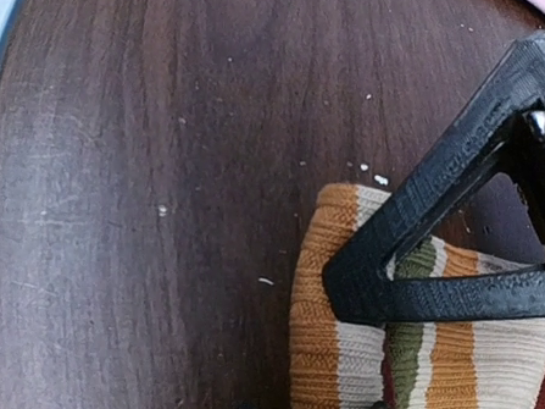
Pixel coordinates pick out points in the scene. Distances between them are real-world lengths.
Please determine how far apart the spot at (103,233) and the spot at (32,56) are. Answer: 6.4 cm.
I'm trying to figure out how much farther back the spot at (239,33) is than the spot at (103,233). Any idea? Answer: 3.2 cm.
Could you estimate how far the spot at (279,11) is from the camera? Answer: 14.4 cm.
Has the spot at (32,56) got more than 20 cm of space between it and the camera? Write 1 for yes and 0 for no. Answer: 0
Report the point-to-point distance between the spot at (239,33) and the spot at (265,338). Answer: 9.9 cm.
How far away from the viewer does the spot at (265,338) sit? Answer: 10.6 cm.
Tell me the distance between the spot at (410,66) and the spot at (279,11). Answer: 5.6 cm.
